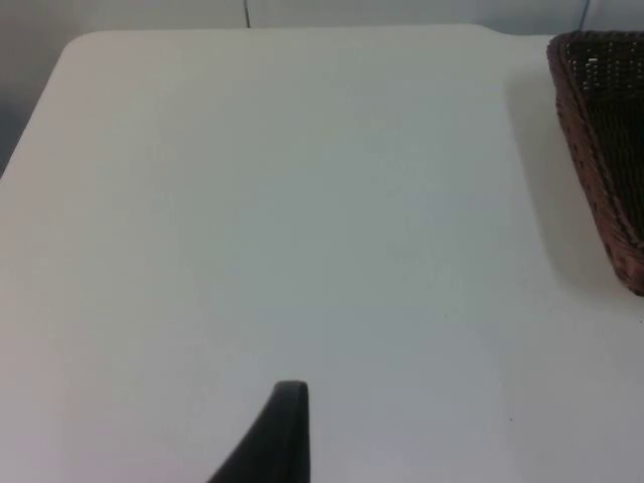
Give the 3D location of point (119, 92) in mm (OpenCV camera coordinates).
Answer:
(-220, -171, 662)

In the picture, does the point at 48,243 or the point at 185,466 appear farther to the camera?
the point at 48,243

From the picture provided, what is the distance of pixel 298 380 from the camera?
1.436ft

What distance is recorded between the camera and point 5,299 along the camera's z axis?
1.595 ft

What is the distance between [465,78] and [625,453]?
418 millimetres

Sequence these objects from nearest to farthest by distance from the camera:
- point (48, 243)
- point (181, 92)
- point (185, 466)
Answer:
1. point (185, 466)
2. point (48, 243)
3. point (181, 92)

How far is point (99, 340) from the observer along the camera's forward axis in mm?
461

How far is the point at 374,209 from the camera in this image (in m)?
0.55

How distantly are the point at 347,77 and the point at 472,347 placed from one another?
0.35 m

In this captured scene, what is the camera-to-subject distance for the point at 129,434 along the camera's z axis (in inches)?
16.26

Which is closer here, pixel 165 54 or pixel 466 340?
pixel 466 340

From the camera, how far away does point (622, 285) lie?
49.0 centimetres

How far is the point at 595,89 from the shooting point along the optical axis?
61.7 cm

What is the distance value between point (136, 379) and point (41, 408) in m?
0.06

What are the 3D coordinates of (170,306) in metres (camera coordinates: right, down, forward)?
(-0.120, 0.041, 0.480)

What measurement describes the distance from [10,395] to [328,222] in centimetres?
27.5

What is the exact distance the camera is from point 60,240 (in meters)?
0.53

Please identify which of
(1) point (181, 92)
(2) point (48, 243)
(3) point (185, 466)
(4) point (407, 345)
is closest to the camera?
(3) point (185, 466)

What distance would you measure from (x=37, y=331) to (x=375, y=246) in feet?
0.89

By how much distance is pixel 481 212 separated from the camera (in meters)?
0.54

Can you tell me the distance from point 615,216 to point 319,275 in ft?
0.73

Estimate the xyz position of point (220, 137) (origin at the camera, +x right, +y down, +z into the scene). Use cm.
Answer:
(-10.4, -11.5, 61.3)

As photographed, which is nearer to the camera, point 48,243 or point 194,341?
point 194,341
